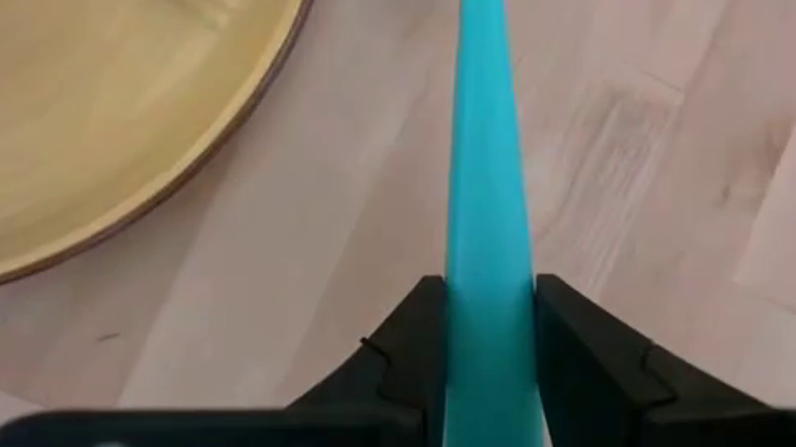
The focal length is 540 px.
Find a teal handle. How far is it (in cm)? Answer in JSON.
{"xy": [494, 444], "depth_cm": 9.4}
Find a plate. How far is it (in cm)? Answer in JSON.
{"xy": [91, 71], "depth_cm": 16.5}
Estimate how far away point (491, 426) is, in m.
0.095
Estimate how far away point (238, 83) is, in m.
0.154
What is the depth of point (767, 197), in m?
0.213
